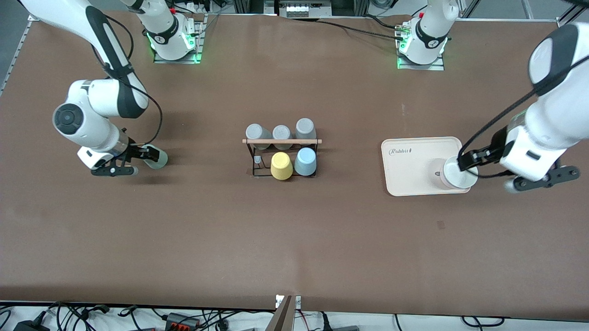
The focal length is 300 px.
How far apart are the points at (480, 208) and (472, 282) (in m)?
0.254
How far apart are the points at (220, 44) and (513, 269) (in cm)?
139.8
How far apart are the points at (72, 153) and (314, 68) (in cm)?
99.4
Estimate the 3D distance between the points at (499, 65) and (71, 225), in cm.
176.9
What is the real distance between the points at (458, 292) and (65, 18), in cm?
129.4
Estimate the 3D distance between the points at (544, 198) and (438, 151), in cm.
39.9
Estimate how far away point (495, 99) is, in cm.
120.8
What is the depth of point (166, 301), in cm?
96.6
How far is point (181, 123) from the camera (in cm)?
117.9
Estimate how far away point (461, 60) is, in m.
1.270
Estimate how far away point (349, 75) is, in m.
1.248
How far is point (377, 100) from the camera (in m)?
1.207
